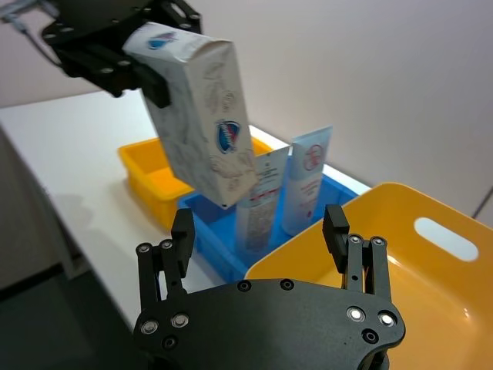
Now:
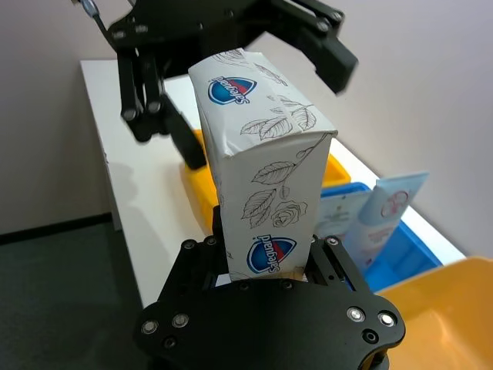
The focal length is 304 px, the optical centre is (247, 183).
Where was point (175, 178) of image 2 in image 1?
[122, 194]
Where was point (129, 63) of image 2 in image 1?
[76, 60]
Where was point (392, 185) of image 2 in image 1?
[306, 140]
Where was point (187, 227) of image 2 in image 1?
[144, 232]
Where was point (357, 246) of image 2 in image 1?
[295, 202]
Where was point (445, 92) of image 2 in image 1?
[333, 70]
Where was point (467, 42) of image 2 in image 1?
[336, 28]
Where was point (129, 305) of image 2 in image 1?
[103, 349]
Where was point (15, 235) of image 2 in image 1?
out of view
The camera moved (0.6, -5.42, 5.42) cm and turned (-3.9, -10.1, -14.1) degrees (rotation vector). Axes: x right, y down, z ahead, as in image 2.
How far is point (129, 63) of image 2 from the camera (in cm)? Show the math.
In image 1: (76, 60)
Lens distortion: small
With the camera's turn undone = (76, 60) rotated by (3.9, 10.1, 14.1) degrees = (171, 14)
Shift in y = 14 − 63 = -49 px
Pixels from centre = 14 − 183 = -169 px
Depth = (focal length × move down − pixels from centre × move ahead) ÷ shift = (304 × (-5.42) − (-169) × 5.42) ÷ (-49) = (-1647.68 − (-915.98)) ÷ (-49) = -731.7 ÷ (-49) = 14.9 cm
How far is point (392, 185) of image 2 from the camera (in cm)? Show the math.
In image 1: (306, 140)
Lens distortion: small
With the camera's turn undone = (306, 140) rotated by (3.9, 10.1, 14.1) degrees = (377, 139)
Shift in y = 139 − 185 = -46 px
Pixels from centre = 139 − 183 = -44 px
Depth = (focal length × move down − pixels from centre × move ahead) ÷ shift = (304 × (-5.42) − (-44) × 5.42) ÷ (-46) = (-1647.68 − (-238.48)) ÷ (-46) = -1409.2 ÷ (-46) = 30.6 cm
